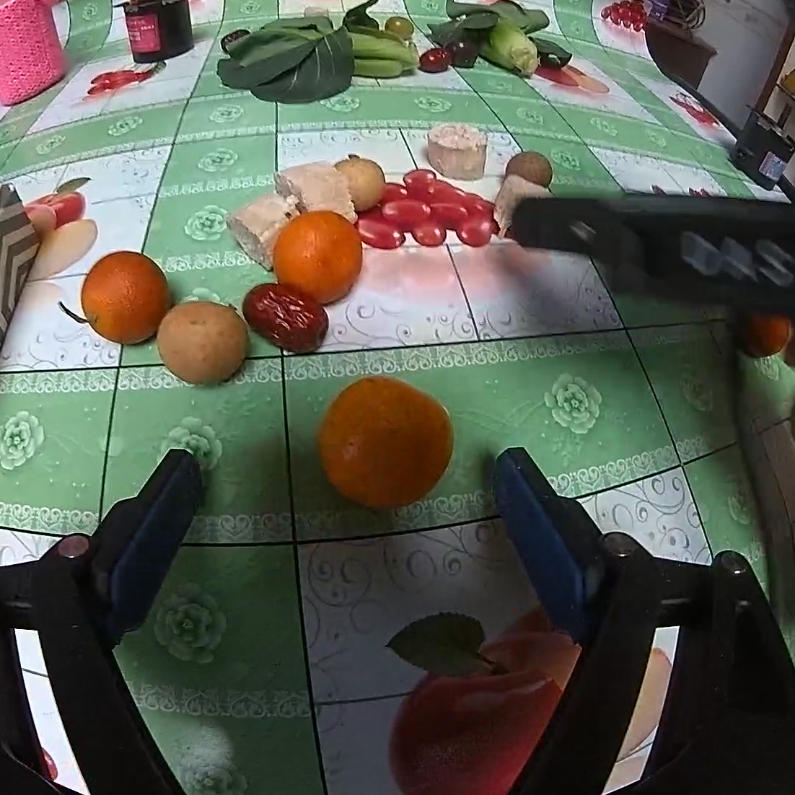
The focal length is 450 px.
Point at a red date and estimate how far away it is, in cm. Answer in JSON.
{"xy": [285, 317], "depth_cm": 13.3}
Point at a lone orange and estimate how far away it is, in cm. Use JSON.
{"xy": [386, 441], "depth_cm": 9.9}
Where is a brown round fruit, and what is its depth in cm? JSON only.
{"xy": [202, 343], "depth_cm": 12.1}
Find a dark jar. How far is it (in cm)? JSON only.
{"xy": [160, 22], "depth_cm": 27.3}
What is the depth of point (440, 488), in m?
0.120
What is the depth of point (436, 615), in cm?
9.8
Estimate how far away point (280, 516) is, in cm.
11.4
